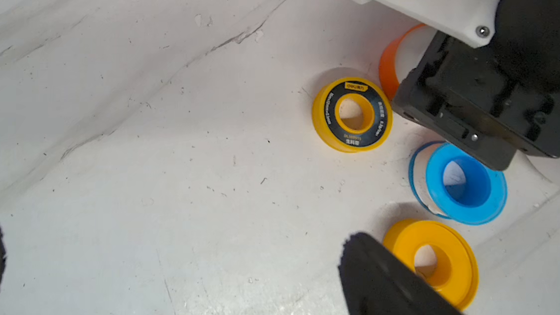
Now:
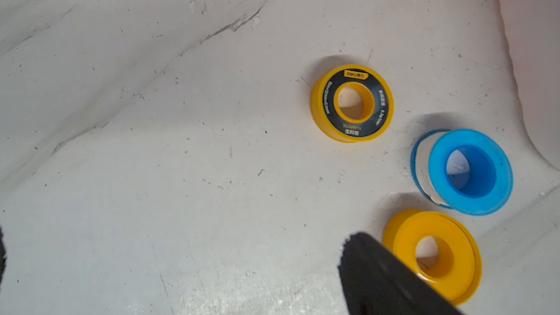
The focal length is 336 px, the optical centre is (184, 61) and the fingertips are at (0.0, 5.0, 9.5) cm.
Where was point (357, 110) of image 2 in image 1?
[357, 121]
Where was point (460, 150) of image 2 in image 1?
[456, 161]
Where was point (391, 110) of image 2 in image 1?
[390, 121]
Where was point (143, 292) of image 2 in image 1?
[147, 298]
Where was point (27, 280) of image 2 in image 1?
[33, 284]
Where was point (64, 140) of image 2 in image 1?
[72, 146]
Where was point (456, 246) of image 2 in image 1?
[453, 255]
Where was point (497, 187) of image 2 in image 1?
[492, 197]
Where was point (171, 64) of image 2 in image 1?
[177, 74]
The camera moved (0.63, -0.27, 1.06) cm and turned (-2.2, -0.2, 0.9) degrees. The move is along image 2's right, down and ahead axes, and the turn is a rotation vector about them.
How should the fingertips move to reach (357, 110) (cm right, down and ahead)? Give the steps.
In image 1: (357, 121)
Lens distortion: small
Without the rotation = (357, 121) rotated by (2.2, 0.2, -0.9) degrees = (358, 105)
Disparity in y = 105 - 110 = -5 px, too small to triangulate
Depth by eye ≈ 26.4 cm
Right of the camera ≈ 13.6 cm
Down from the camera ≈ 3.6 cm
Offset = (right, down, depth) - fingertips = (13.6, 3.6, 26.4) - (0.0, 5.0, 9.5) = (13.6, -1.4, 16.9) cm
Between the fingers? no
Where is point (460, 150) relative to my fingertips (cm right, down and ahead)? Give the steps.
In image 1: (456, 161)
Lens distortion: small
Without the rotation = (456, 161) rotated by (2.2, 0.2, -0.9) degrees = (457, 143)
Disparity in y = 143 - 150 = -7 px, too small to triangulate
Depth by eye ≈ 24.8 cm
Right of the camera ≈ 20.5 cm
Down from the camera ≈ 6.2 cm
Offset = (right, down, depth) - fingertips = (20.5, 6.2, 24.8) - (0.0, 5.0, 9.5) = (20.5, 1.2, 15.3) cm
Between the fingers? no
